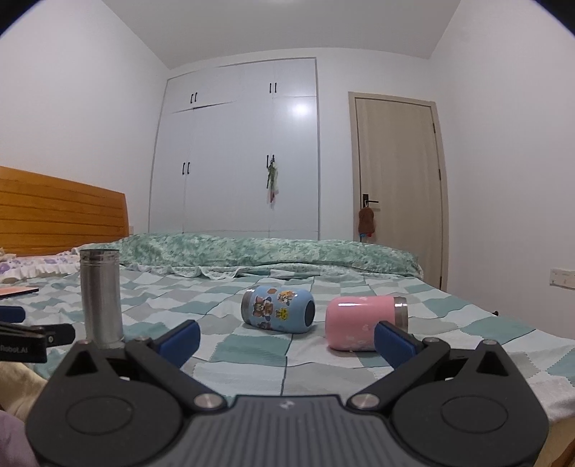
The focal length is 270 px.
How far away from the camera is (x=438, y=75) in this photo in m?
1.93

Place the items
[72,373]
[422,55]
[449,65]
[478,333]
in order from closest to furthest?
[72,373]
[478,333]
[449,65]
[422,55]

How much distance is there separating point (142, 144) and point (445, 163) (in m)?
3.01

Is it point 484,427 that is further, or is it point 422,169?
point 422,169

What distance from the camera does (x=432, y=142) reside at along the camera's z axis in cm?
214.9

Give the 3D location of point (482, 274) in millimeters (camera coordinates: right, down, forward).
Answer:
(1481, 121, 1659)

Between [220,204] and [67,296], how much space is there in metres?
1.91

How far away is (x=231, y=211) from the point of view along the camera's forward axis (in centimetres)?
239.2

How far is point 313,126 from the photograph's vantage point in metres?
2.27

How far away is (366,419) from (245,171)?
2.50 metres

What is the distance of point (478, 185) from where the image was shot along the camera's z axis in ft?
5.43

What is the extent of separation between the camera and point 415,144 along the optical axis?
2173mm

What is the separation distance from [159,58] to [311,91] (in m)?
1.83

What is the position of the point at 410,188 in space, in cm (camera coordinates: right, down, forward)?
(110.7, -64.6, 220.6)

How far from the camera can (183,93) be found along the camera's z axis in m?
2.40

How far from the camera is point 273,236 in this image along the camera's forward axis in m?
2.36

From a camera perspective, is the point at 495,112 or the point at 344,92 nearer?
the point at 495,112

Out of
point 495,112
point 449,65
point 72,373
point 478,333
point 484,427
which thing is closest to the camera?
point 484,427

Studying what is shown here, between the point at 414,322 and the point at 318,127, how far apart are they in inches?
88.92

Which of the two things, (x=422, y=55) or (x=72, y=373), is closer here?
(x=72, y=373)

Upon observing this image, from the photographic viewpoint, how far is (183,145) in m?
2.42

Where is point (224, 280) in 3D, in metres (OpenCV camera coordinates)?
(-0.251, 0.082, 1.028)

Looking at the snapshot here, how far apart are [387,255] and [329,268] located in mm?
308
